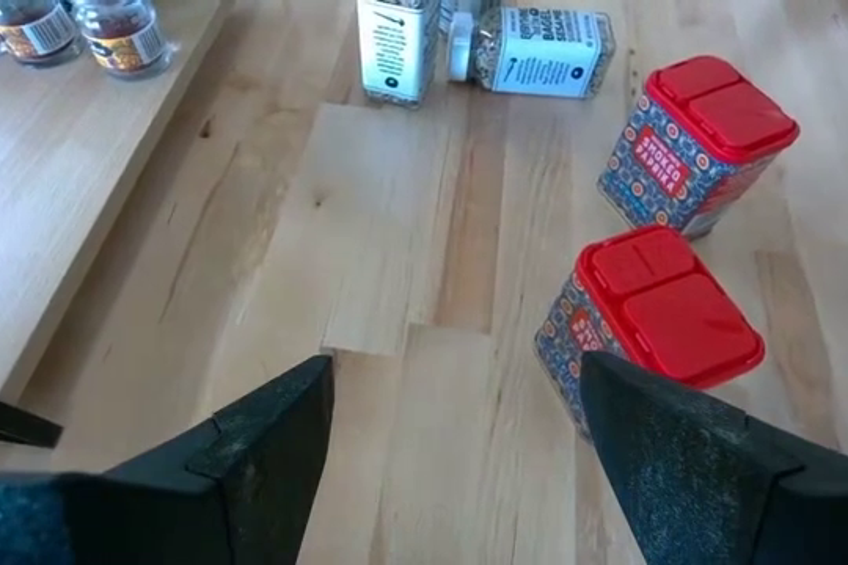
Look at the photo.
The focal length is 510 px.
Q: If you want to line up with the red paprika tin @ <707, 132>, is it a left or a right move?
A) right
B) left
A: A
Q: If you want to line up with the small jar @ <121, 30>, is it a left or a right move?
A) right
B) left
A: B
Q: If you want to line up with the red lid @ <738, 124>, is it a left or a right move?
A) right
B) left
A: A
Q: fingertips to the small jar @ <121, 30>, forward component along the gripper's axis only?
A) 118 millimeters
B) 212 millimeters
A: B
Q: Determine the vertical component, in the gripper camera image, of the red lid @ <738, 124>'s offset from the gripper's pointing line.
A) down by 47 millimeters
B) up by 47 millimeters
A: B
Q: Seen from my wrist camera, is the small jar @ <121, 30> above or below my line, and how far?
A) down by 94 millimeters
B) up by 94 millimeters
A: B
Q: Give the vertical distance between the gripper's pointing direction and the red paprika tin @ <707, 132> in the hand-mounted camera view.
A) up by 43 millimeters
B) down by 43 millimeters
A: A
